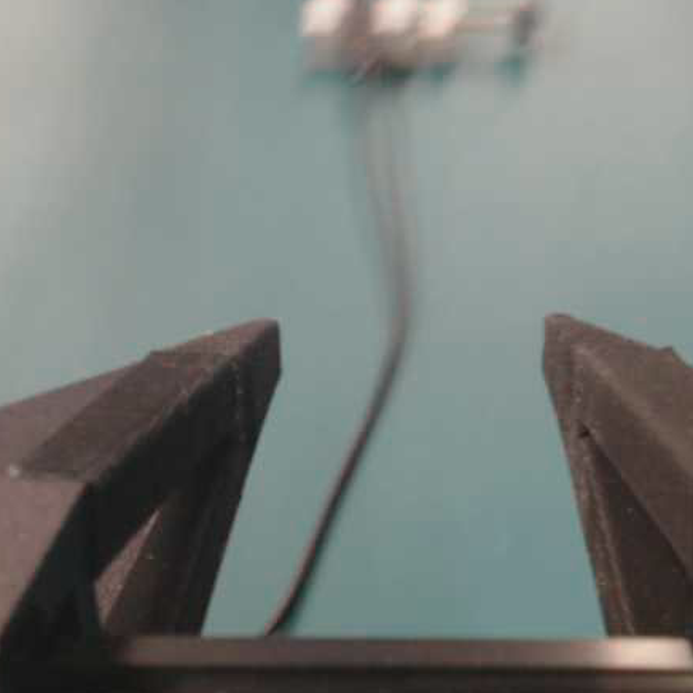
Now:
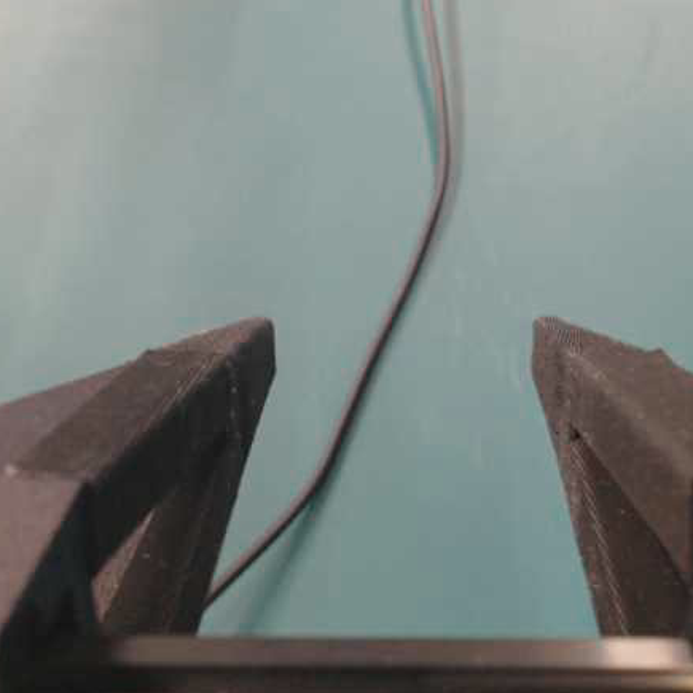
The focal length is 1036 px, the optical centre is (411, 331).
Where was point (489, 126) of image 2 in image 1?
[445, 275]
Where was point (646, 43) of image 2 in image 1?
[590, 198]
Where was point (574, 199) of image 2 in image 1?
[524, 345]
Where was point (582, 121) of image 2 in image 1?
[532, 271]
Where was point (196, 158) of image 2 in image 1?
[168, 304]
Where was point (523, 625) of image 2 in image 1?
out of view
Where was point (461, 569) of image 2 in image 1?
out of view
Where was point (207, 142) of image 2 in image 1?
[179, 288]
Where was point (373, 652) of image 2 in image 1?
on the gripper
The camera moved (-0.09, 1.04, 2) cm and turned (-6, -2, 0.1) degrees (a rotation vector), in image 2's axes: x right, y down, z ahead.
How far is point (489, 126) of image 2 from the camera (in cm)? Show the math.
In image 1: (445, 275)
Lens distortion: small
Corrected for the turn = (445, 275) rotated by (6, 2, -0.1) degrees = (482, 165)
Shift in y = 165 - 126 = 39 px
Pixels from centre = 165 - 331 = -166 px
Depth = (focal length × move down - pixels from centre × move ahead) / shift = (1036 × 1.04 - (-166) × 2) / 39 = (1077.44 - (-332)) / 39 = 1409.44 / 39 = 36.1 cm
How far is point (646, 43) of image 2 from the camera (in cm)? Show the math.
In image 1: (590, 198)
Lens distortion: small
Corrected for the turn = (590, 198) rotated by (6, 2, -0.1) degrees = (631, 84)
Shift in y = 84 - 43 = 41 px
Pixels from centre = 84 - 331 = -247 px
Depth = (focal length × move down - pixels from centre × move ahead) / shift = (1036 × 1.04 - (-247) × 2) / 41 = (1077.44 - (-494)) / 41 = 1571.44 / 41 = 38.3 cm
